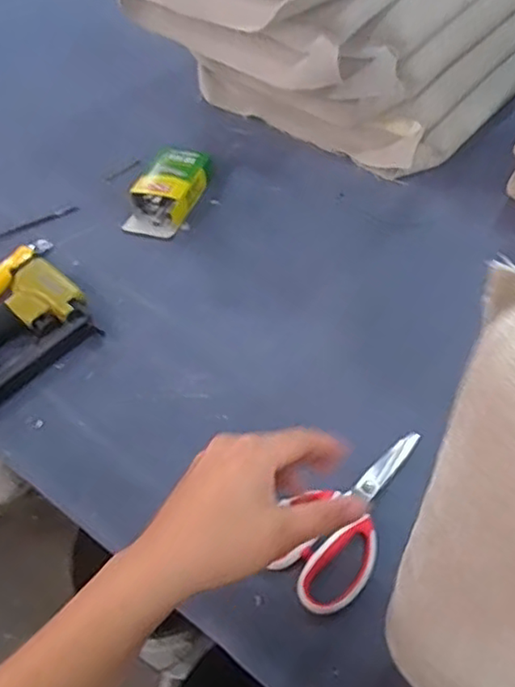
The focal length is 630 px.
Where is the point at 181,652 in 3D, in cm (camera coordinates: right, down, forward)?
(-11.4, 47.4, 98.5)

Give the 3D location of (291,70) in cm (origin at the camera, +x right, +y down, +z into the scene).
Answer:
(4.4, -34.3, 78.8)

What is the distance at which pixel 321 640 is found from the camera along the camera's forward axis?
52.1cm

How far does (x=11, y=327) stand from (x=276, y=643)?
1.479 ft

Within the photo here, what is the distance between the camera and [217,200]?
0.913 metres

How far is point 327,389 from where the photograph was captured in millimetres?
697

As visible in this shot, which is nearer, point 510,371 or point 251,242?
point 510,371

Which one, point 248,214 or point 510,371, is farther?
point 248,214

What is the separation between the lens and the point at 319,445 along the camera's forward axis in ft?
1.513

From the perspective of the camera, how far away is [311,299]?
78.0 cm

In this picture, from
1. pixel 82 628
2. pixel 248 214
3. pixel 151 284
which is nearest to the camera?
pixel 82 628

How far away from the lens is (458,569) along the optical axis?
0.282 metres

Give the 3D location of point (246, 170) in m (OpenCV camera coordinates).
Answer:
(-0.014, -0.263, 0.960)

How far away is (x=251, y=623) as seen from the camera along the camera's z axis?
1.731 feet

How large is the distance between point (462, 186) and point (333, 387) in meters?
0.393

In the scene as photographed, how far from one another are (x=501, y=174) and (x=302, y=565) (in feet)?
2.061

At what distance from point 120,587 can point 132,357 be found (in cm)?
35.2

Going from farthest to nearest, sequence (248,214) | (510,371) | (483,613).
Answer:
(248,214)
(483,613)
(510,371)

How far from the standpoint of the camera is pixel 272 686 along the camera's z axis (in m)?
0.511

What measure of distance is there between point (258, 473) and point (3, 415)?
0.388 m

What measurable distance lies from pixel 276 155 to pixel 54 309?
435 millimetres

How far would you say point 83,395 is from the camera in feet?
2.297

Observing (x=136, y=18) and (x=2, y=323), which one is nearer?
(x=2, y=323)
